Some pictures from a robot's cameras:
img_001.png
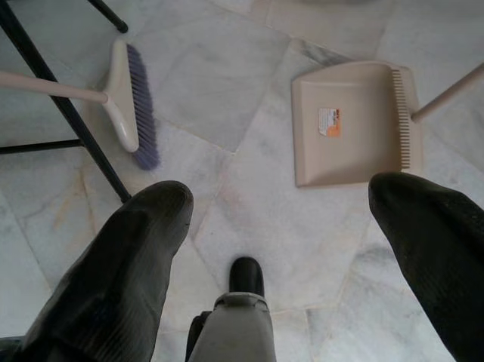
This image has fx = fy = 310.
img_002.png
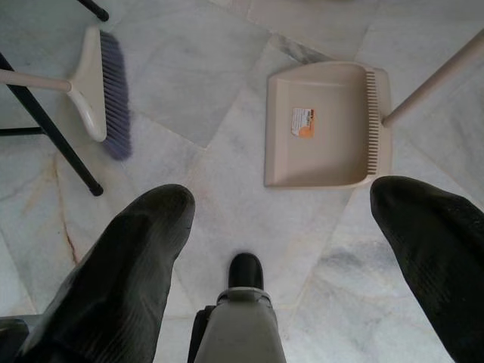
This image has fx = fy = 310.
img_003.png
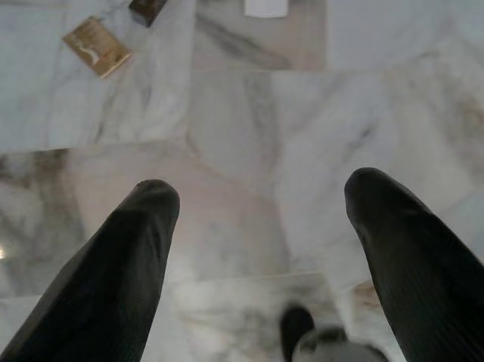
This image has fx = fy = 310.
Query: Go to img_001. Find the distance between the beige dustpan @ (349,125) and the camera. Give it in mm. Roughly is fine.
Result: Estimated at 669 mm.
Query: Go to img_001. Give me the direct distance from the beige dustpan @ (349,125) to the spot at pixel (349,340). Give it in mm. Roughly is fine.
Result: Roughly 451 mm in a straight line.
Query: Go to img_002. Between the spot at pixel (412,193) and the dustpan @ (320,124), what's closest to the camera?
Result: The spot at pixel (412,193) is closer.
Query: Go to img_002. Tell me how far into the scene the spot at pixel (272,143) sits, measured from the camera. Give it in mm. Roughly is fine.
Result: It's about 664 mm away.
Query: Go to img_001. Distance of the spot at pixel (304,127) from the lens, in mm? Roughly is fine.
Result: Roughly 676 mm from the viewpoint.
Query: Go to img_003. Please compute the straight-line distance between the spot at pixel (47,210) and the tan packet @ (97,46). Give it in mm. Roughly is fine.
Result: Straight line: 385 mm.
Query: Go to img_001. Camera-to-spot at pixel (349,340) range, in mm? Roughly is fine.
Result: 623 mm.
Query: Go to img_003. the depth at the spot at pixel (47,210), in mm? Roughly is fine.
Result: 654 mm or so.
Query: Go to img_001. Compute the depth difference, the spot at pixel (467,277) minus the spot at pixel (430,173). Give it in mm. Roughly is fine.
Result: About -599 mm.
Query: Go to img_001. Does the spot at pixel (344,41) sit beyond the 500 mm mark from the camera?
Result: yes
